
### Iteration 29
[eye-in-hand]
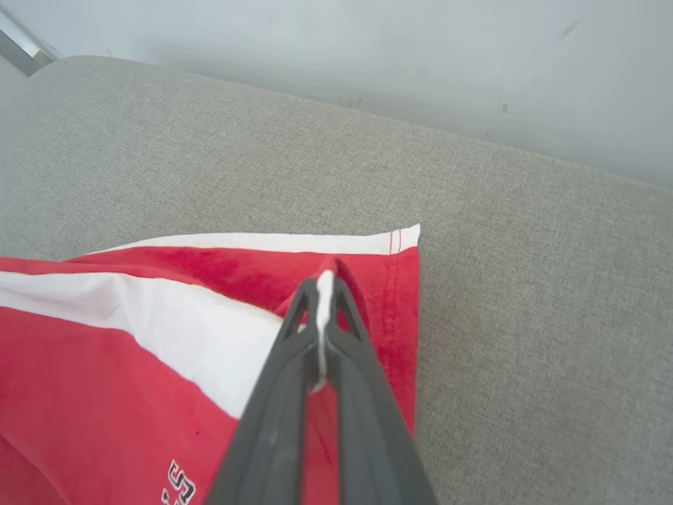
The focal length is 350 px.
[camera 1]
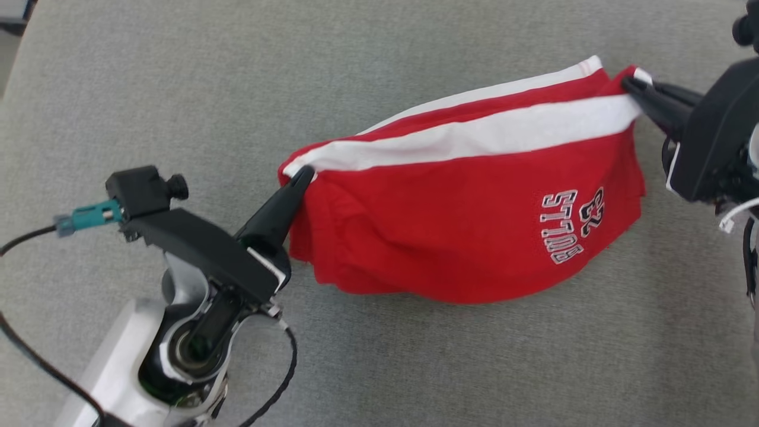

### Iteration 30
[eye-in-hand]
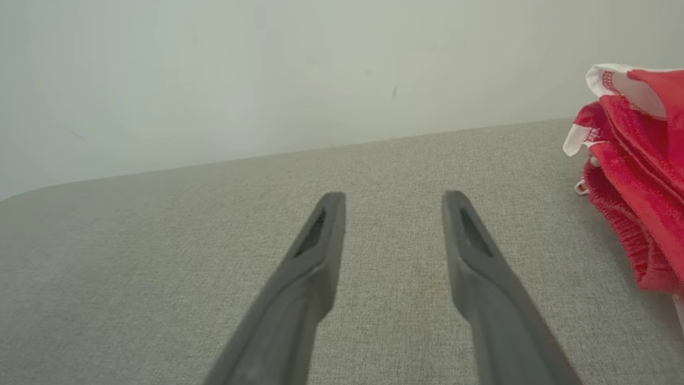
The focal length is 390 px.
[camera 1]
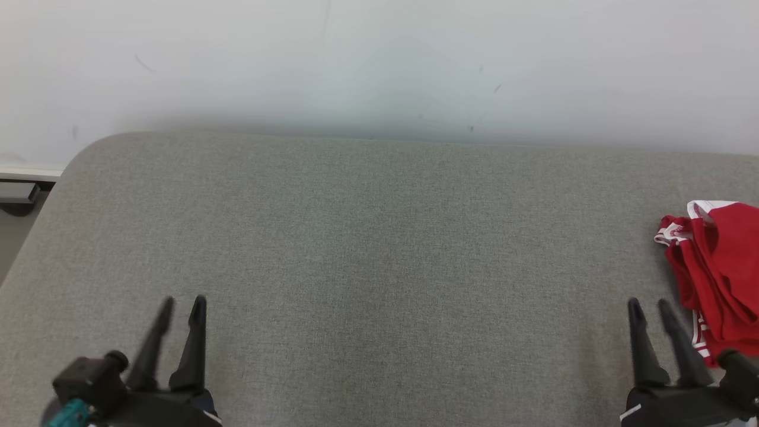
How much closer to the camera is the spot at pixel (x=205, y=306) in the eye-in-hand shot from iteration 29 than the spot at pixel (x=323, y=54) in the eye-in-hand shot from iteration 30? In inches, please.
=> 15.2 inches
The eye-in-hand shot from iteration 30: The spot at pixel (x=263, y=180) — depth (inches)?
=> Approximately 15.5 inches
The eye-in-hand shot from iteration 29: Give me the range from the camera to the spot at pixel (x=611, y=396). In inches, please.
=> Approximately 6.3 inches
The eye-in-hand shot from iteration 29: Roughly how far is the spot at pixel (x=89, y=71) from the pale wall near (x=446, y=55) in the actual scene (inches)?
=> Approximately 15.3 inches
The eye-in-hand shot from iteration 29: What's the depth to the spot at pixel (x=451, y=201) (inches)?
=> Approximately 8.6 inches
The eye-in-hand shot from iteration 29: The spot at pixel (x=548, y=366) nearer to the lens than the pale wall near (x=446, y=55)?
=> Yes
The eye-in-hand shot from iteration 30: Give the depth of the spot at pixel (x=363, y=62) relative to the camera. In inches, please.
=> Approximately 20.0 inches
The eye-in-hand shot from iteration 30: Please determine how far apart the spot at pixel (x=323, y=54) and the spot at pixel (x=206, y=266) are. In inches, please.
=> Approximately 12.9 inches
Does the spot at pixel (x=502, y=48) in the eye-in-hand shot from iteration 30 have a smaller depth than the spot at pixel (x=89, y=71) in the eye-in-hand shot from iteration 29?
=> No
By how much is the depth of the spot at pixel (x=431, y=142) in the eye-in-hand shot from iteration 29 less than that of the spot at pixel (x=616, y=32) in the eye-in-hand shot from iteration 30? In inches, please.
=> 6.2 inches
